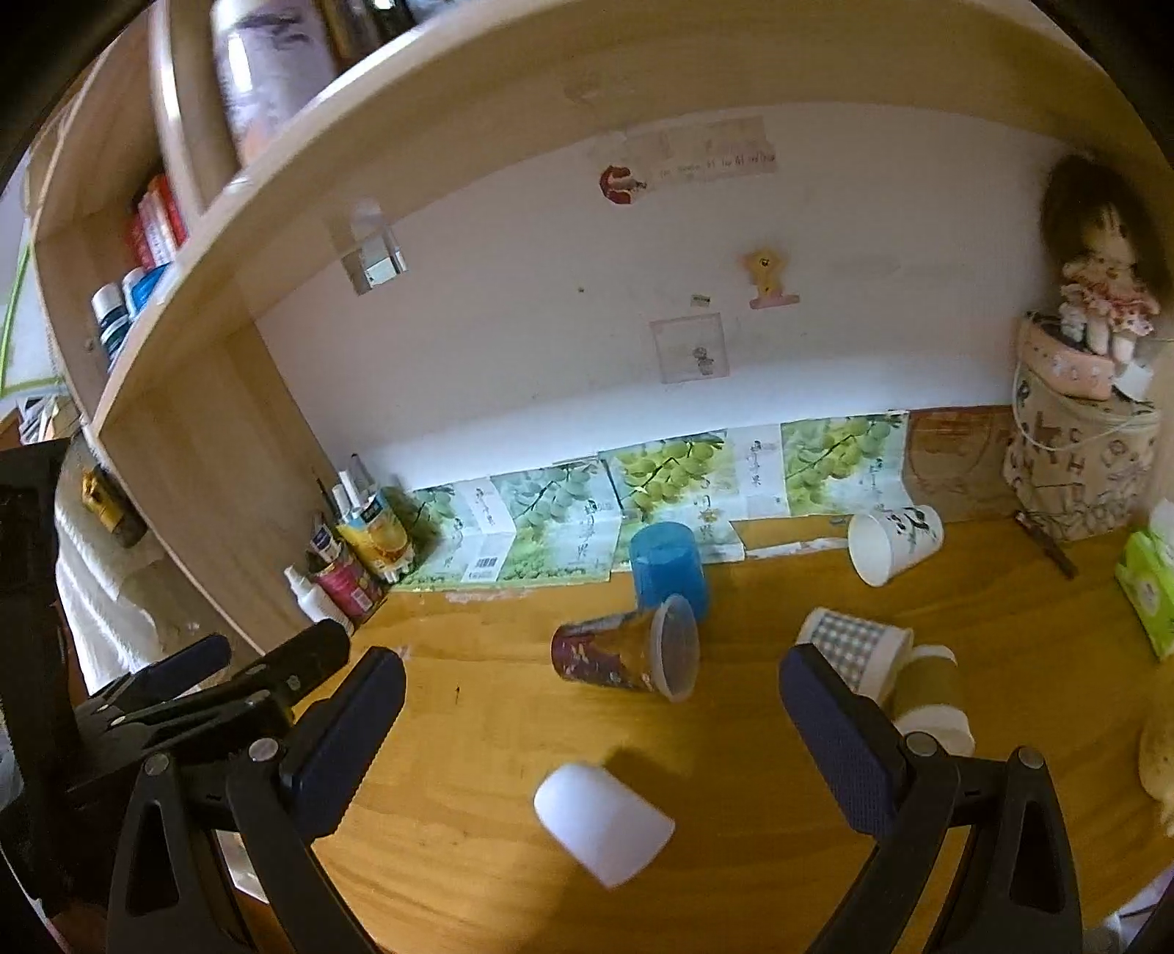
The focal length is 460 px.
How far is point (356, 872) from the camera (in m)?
0.289
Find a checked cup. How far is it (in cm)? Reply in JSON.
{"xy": [859, 650], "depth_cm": 27.8}
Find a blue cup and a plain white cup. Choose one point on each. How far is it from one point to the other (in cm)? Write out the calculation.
Blue cup: pixel (670, 566), depth: about 41.9 cm
Plain white cup: pixel (602, 823), depth: about 25.0 cm
Difference across the image: about 16.8 cm
Depth difference = 41.9 - 25.0 = 16.9 cm
Total distance = sqrt(difference across the image^2 + depth difference^2) = sqrt(16.8^2 + 16.9^2) = 23.8 cm
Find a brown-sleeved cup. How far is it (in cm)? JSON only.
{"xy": [932, 698], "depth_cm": 22.4}
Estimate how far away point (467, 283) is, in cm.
41.8
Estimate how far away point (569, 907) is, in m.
0.244
